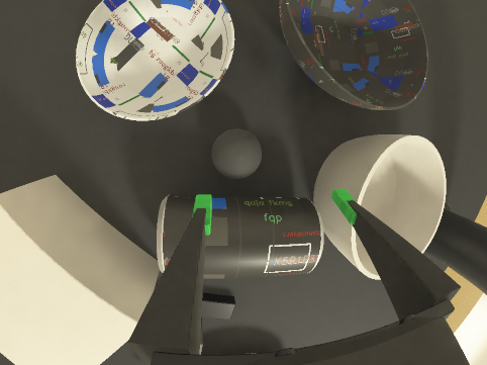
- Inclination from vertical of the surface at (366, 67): 42°
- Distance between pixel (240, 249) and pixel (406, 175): 20.1 centimetres
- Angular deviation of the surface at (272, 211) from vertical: 31°
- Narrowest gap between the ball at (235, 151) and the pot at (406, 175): 6.2 centimetres
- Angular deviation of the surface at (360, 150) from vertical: 2°
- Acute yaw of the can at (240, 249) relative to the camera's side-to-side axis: 4°
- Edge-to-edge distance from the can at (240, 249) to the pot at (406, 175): 1.2 centimetres
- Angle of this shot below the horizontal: 75°
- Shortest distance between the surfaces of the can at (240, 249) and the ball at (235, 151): 1.4 centimetres
